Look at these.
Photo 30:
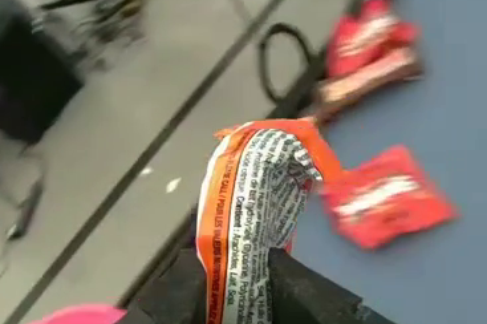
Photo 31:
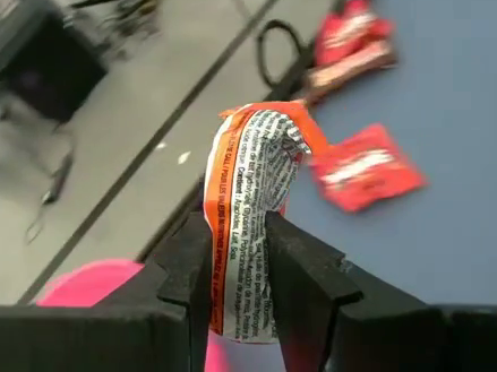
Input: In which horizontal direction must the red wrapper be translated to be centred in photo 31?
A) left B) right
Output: A
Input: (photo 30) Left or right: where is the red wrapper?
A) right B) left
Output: A
